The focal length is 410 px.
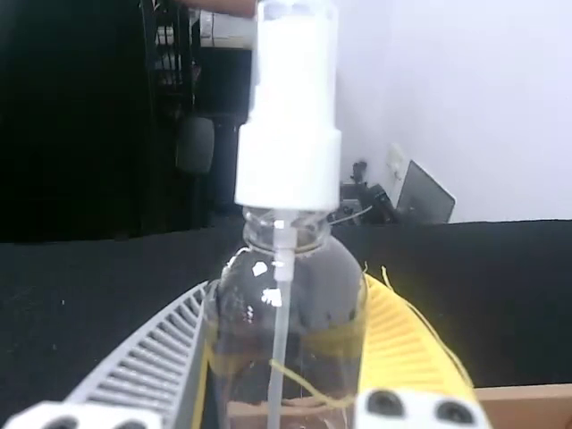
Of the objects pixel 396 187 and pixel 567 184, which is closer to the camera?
pixel 567 184

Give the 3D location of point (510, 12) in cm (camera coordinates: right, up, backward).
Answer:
(50.7, 42.4, -87.5)

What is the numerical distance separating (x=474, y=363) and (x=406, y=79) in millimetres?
1165

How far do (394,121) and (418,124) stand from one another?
0.15 metres

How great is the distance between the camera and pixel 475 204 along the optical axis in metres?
1.00

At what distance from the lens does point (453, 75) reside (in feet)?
3.48

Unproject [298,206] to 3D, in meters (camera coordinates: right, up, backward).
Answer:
(0.005, 0.001, -0.090)

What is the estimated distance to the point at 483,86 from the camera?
37.89 inches

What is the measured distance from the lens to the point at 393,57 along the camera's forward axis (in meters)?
1.33

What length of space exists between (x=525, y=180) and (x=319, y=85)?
0.93 m

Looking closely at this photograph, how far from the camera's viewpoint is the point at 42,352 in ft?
0.81

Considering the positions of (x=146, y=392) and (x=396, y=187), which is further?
(x=396, y=187)

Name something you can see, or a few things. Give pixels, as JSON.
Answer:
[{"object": "clear bottle", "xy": [286, 332]}]

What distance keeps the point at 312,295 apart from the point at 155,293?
0.739 ft

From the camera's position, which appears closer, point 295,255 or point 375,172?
point 295,255

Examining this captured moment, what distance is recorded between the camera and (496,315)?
0.968ft

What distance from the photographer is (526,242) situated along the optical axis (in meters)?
0.37

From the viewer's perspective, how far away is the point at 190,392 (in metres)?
0.09
